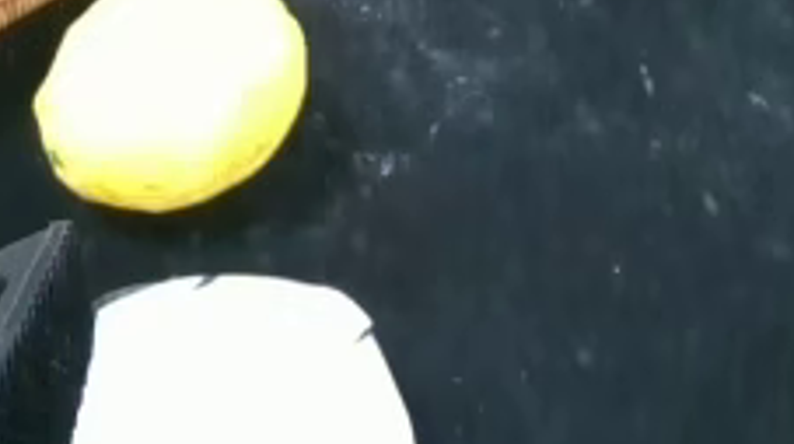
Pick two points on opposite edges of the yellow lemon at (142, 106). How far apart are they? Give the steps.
Physical size ≈ 8.0 cm
Edges: (53, 167), (288, 10)
Size in pixels = √((288 − 53)² + (167 − 10)²) = 283 px
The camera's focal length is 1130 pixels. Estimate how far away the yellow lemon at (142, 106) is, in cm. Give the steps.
Depth = focal length × physical size / size in pixels = 1130 × 8.0 / 283 = 31.9 cm
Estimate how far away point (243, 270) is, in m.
0.34
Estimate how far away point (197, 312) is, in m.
0.30
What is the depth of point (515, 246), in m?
0.36
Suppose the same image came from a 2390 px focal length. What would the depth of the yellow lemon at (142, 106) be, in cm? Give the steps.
Depth = focal length × physical size / size in pixels = 2390 × 8.0 / 283 = 67.6 cm
